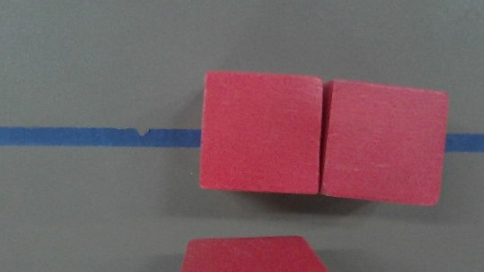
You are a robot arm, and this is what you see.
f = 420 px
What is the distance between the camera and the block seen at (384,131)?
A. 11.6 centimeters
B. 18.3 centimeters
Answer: B. 18.3 centimeters
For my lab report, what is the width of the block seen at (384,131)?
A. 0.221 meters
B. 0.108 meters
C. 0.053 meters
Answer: C. 0.053 meters
